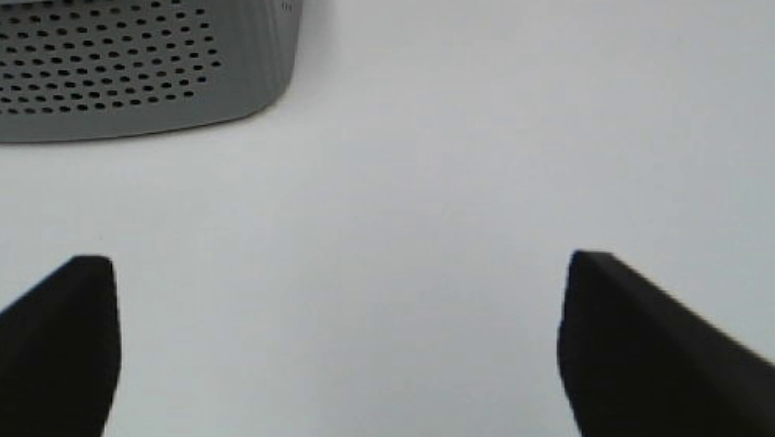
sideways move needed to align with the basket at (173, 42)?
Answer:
Left: 85 mm.
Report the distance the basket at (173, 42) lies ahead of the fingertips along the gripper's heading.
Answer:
About 301 mm.
